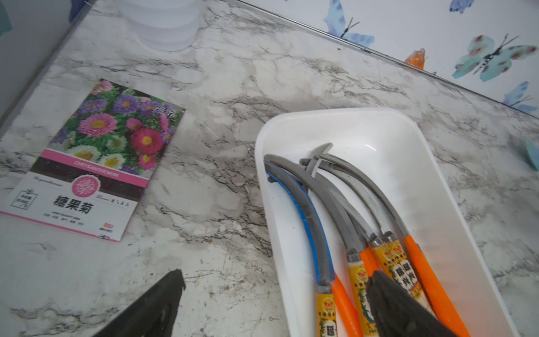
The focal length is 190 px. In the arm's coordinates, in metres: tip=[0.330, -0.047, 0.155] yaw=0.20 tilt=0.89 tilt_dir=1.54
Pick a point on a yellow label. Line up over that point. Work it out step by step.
Yellow label: at (356, 267)
Going straight down, the gripper lands at: (239, 265)
Gap right in the image ≈ 0.138 m
Gap up in the image ≈ -0.003 m
Image right, in the arm's axes = (cos(yaw), sin(yaw)) = (cos(0.20), sin(0.20)) = (0.980, 0.199)
Image up, in the arm's axes = (-sin(yaw), cos(yaw)) = (-0.199, 0.980)
Move = gap right * image right + gap up * image up = 0.138 * (0.980, 0.199) + (-0.003) * (-0.199, 0.980) = (0.136, 0.025) m
Goal = tip + move = (0.330, -0.047) + (0.136, 0.025) = (0.466, -0.022) m
Length of the move = sqrt(0.136^2 + 0.025^2) = 0.138 m
Lined up to begin with (within 0.02 m)? 0.138 >= 0.02, so no
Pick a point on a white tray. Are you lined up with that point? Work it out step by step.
White tray: at (377, 138)
Going straight down, the gripper lands at: (239, 265)
Gap right in the image ≈ 0.216 m
Gap up in the image ≈ 0.178 m
Image right, in the arm's axes = (cos(yaw), sin(yaw)) = (cos(0.20), sin(0.20)) = (0.980, 0.199)
Image up, in the arm's axes = (-sin(yaw), cos(yaw)) = (-0.199, 0.980)
Move = gap right * image right + gap up * image up = 0.216 * (0.980, 0.199) + 0.178 * (-0.199, 0.980) = (0.176, 0.217) m
Goal = tip + move = (0.330, -0.047) + (0.176, 0.217) = (0.506, 0.170) m
Length of the move = sqrt(0.176^2 + 0.217^2) = 0.279 m
Lined up (within 0.02 m)? 0.279 >= 0.02, so no
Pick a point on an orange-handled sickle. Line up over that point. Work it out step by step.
Orange-handled sickle: at (444, 309)
Going straight down, the gripper lands at: (239, 265)
Gap right in the image ≈ 0.245 m
Gap up in the image ≈ -0.049 m
Image right, in the arm's axes = (cos(yaw), sin(yaw)) = (cos(0.20), sin(0.20)) = (0.980, 0.199)
Image up, in the arm's axes = (-sin(yaw), cos(yaw)) = (-0.199, 0.980)
Move = gap right * image right + gap up * image up = 0.245 * (0.980, 0.199) + (-0.049) * (-0.199, 0.980) = (0.250, 0.001) m
Goal = tip + move = (0.330, -0.047) + (0.250, 0.001) = (0.580, -0.046) m
Length of the move = sqrt(0.250^2 + 0.001^2) = 0.250 m
Lined up to begin with (within 0.02 m)? 0.250 >= 0.02, so no
